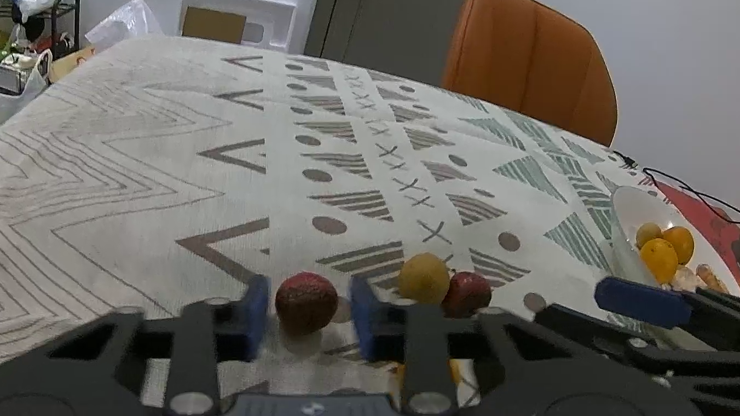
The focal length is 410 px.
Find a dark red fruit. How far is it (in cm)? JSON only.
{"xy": [305, 302], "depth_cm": 15.8}
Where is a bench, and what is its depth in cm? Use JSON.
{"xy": [96, 172], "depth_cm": 20.7}
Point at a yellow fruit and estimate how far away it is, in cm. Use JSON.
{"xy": [422, 278], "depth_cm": 18.3}
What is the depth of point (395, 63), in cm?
165.4
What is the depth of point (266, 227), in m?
0.202
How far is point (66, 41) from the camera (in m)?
1.425
